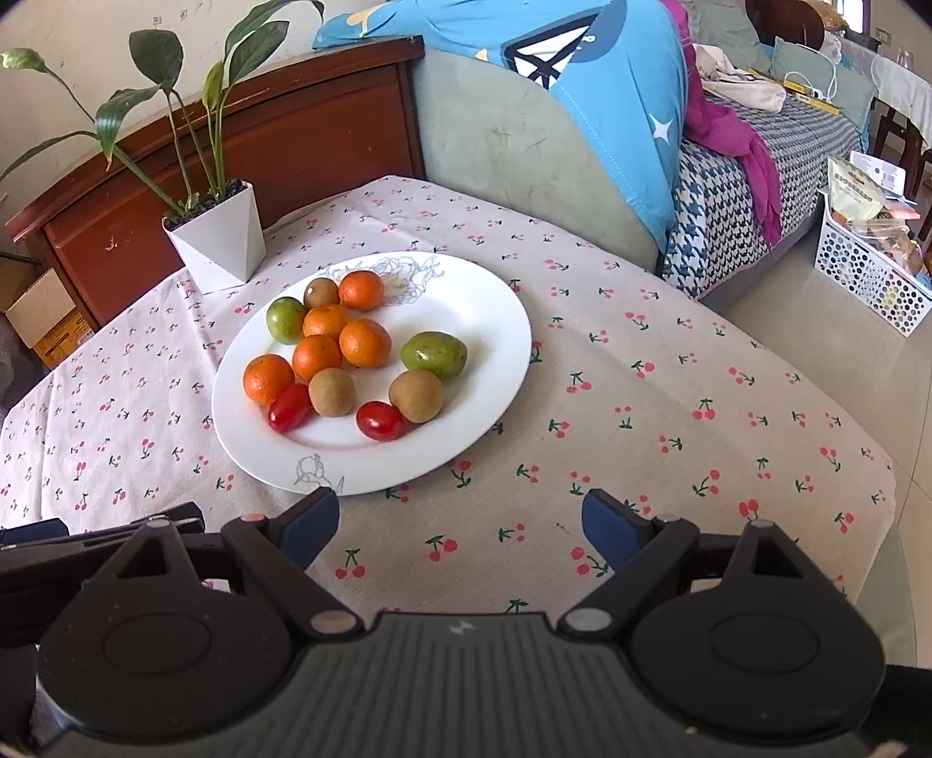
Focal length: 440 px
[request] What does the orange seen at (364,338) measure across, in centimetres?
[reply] I'd estimate 3.0 centimetres.
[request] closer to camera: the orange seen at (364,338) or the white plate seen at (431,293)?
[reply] The orange, I think.
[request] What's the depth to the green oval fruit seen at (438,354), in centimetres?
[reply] The camera is 22.8 centimetres from the green oval fruit seen at (438,354).
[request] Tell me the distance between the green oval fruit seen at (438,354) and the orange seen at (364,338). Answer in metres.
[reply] Best guess: 0.045 metres.
